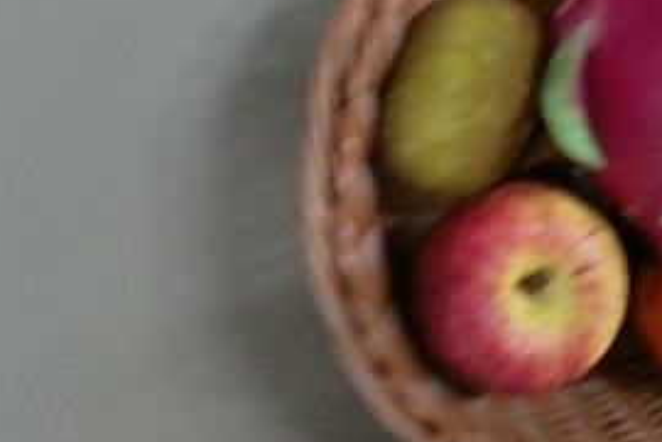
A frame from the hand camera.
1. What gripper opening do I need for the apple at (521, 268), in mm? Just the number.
69
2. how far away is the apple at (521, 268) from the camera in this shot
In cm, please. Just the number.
29.9
